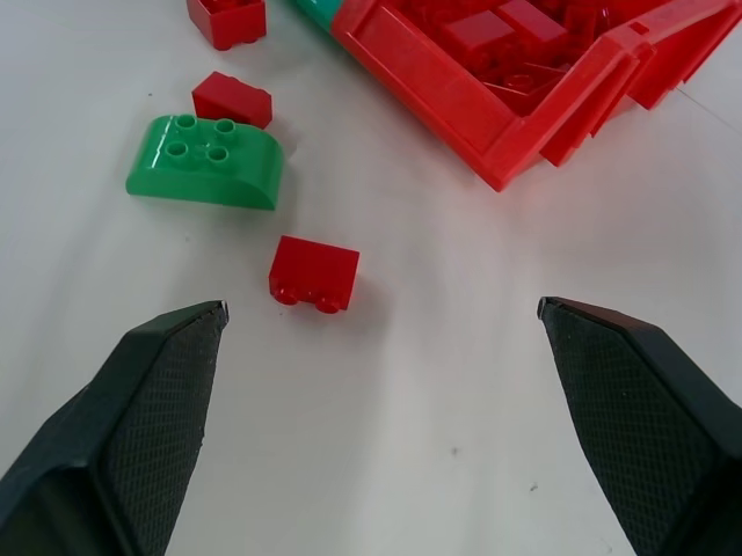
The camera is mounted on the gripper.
> If this photo were rotated a quarter turn clockwise, would the green block at (191, 159) end up below or above the red block at (310, 272)?
Above.
> Using top-left origin pixel coordinates, which of the green block at (191, 159) or the red block at (310, 272) has the maximum vertical coordinate?
The red block.
> Would it be wrong to say the green block at (191, 159) is in the left half of the picture?
No.
> In image coordinates where y increases downward, which object has the bigger y value: the green block at (191, 159) or the red block at (310, 272)?
The red block.
